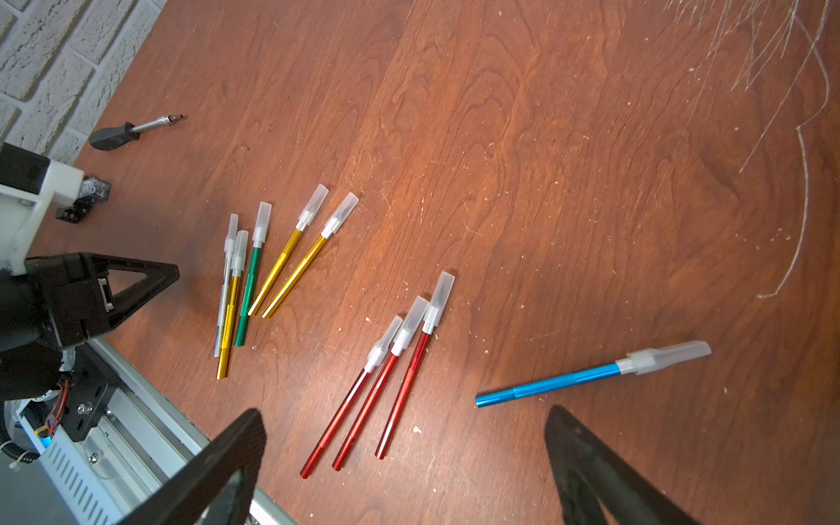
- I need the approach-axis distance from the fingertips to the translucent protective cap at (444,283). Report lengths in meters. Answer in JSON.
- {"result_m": 0.143}
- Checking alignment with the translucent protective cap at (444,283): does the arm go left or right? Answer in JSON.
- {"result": "right"}
